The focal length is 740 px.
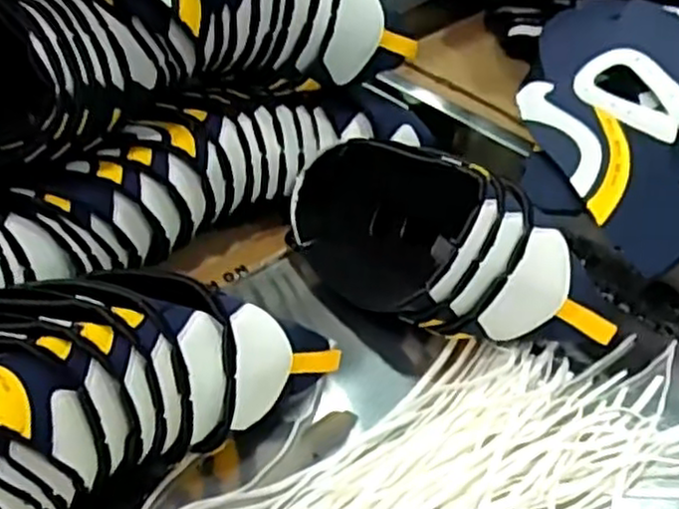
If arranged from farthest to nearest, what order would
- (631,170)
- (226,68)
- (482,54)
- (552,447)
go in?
(482,54) > (226,68) > (631,170) > (552,447)

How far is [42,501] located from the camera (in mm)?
472

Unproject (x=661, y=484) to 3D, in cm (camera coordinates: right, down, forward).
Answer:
(22.4, 16.0, 49.6)

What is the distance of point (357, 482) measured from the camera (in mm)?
507

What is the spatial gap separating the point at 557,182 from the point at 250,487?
1.160ft

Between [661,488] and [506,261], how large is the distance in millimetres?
192

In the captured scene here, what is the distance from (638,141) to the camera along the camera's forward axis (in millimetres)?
590

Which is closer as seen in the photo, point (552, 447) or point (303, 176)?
point (552, 447)

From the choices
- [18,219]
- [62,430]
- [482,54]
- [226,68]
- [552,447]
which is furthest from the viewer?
[482,54]

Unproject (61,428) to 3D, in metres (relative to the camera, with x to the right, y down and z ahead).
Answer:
(-0.178, 0.112, 0.469)

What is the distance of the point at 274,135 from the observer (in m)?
0.72

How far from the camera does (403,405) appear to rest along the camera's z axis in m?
0.57

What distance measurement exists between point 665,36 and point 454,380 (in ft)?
1.14

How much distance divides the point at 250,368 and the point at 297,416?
0.280 feet

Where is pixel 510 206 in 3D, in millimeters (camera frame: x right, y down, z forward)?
(131, -36, 566)

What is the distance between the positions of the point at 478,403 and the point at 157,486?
0.25 m

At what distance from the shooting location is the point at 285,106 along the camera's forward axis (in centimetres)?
72.9

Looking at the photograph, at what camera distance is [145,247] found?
2.288 feet

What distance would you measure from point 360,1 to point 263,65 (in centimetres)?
10.6

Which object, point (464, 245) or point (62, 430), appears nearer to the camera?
point (62, 430)

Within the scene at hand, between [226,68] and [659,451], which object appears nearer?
[659,451]

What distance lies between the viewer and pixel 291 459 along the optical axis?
566mm

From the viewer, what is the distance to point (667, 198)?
54.6cm
